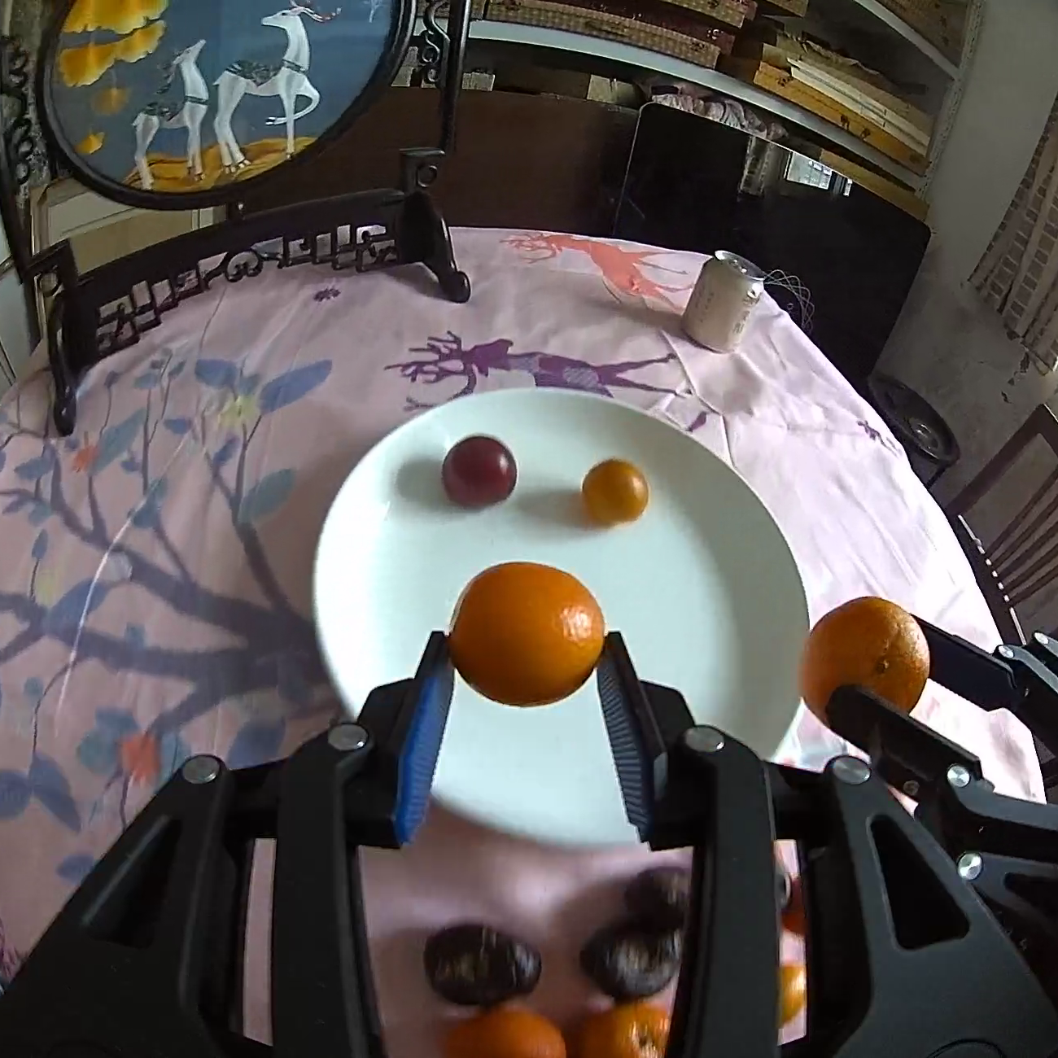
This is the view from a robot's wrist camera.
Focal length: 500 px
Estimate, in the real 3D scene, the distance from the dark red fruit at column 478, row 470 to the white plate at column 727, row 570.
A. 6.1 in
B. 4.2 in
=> A
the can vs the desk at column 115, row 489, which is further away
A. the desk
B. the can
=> B
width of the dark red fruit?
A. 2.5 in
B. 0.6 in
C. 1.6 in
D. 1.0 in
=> C
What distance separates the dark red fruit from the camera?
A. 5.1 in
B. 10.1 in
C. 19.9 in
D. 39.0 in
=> B
